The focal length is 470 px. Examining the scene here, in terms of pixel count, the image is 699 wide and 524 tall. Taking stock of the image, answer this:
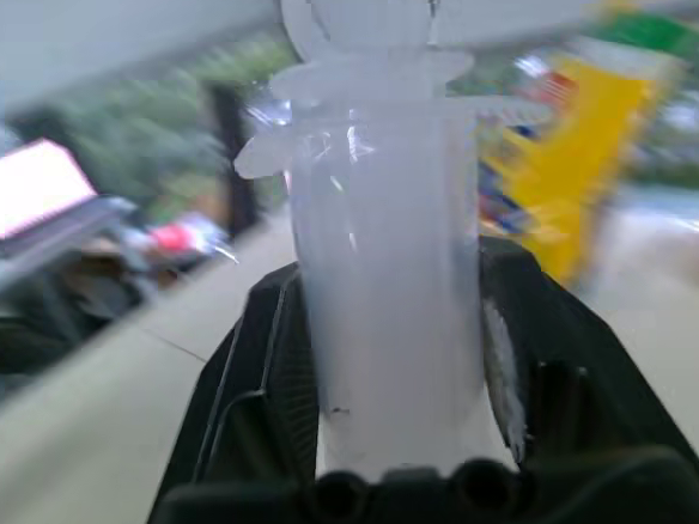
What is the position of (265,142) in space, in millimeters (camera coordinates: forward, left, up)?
(79, 14, 20)

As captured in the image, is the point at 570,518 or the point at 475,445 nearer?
the point at 570,518

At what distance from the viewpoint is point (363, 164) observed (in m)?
0.075

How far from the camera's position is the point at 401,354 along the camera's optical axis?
8.1cm

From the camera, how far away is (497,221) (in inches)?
14.58

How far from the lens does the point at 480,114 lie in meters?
0.073

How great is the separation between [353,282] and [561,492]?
0.041 m

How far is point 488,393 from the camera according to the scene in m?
0.085

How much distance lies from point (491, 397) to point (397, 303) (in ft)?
0.079

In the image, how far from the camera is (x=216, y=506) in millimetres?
59

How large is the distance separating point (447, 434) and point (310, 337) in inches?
1.18

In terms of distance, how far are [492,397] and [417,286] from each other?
24mm

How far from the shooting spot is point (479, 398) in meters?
0.086

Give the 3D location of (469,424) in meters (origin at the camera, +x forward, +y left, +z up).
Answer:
(0.085, -0.022, -0.029)

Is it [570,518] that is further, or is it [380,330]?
[380,330]

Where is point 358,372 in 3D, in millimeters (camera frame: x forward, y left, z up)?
(82, -2, -19)

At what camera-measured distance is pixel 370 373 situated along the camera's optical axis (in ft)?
0.269

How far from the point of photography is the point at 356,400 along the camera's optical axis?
3.28 inches

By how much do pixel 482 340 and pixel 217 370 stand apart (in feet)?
0.153

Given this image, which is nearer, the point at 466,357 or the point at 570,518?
the point at 570,518

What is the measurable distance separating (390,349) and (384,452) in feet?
0.065
